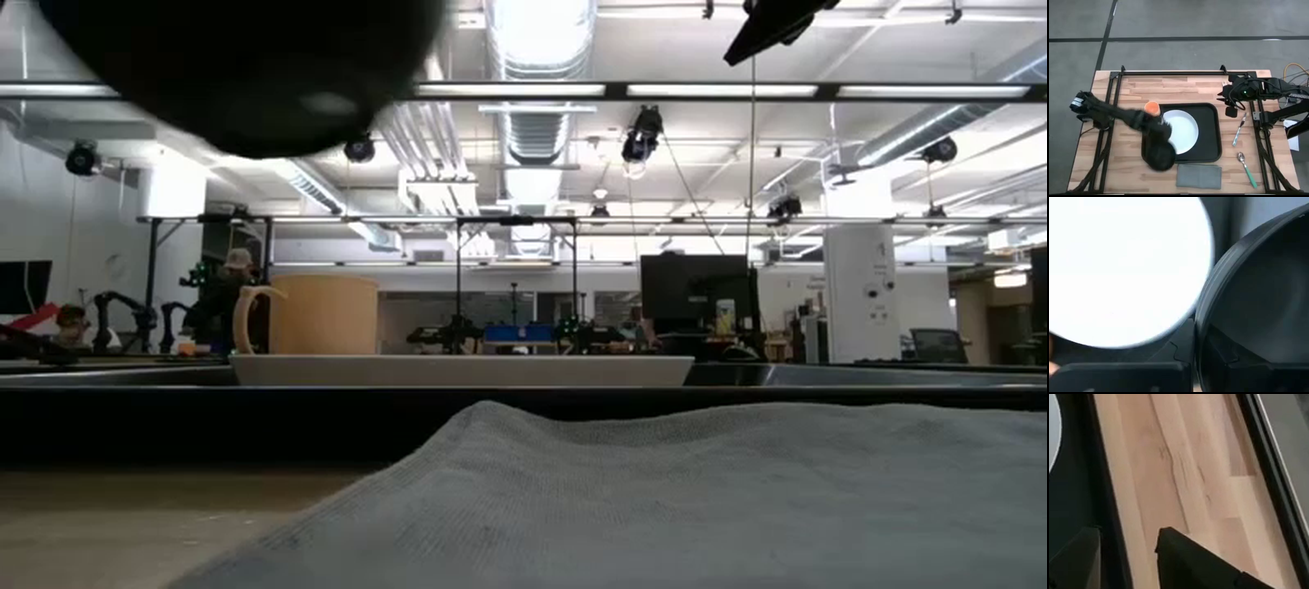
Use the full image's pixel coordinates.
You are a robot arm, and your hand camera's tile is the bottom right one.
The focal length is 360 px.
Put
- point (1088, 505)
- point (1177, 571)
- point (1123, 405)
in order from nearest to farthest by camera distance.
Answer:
1. point (1177, 571)
2. point (1088, 505)
3. point (1123, 405)

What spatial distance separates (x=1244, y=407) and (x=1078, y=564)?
0.496 metres

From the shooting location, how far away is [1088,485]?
1.319 ft

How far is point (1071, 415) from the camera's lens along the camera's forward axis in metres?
0.426

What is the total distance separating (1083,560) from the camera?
3.10 inches

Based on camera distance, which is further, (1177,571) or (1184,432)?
(1184,432)

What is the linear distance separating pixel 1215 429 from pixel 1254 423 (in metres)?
0.054

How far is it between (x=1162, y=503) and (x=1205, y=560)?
35.2cm

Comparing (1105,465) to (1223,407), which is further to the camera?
(1223,407)

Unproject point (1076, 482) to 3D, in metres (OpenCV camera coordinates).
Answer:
(-0.115, -0.010, 0.398)

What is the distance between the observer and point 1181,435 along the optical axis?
0.486m

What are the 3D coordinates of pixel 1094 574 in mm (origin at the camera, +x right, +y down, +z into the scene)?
(-18, 18, 77)

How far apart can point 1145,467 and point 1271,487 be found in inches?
6.62

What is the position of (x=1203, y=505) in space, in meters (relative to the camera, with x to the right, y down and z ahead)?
(0.027, 0.017, 0.459)

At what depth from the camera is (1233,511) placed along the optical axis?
473mm

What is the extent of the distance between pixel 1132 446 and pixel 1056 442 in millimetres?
103

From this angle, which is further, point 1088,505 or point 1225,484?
point 1225,484

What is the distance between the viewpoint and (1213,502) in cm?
46.6

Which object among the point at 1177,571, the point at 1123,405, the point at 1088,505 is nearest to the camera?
the point at 1177,571

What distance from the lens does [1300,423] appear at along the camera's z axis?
1.899 meters

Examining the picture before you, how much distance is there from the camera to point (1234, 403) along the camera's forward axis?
21.46 inches

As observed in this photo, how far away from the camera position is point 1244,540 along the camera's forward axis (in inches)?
18.26

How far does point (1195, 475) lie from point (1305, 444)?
4.946ft
